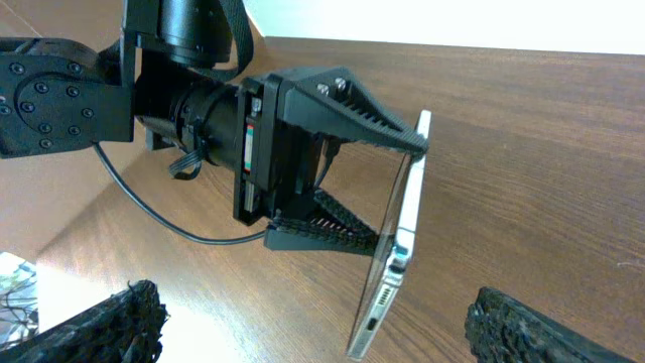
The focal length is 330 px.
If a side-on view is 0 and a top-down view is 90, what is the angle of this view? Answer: 43 degrees.
